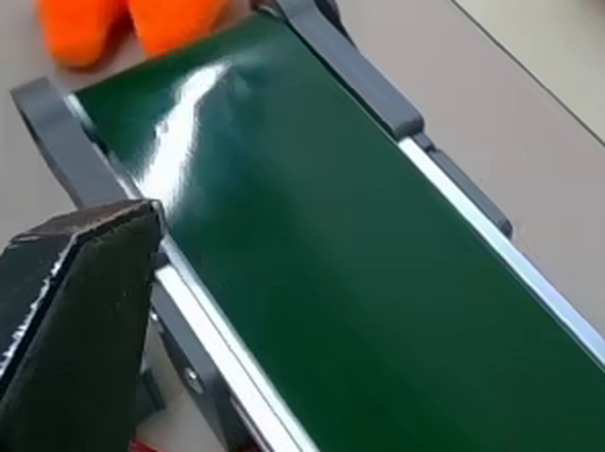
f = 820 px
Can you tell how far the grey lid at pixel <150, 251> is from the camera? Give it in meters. Not visible.
How far is the dark green belt at pixel <369, 311> to the point at <1, 294>? Give it in meters. ~0.167 m.
The point at <470, 364> is less than 0.5 m from camera, true? Yes.
I'd like the distance from the camera to the point at <124, 434>. Give it in meters. ~0.089 m.
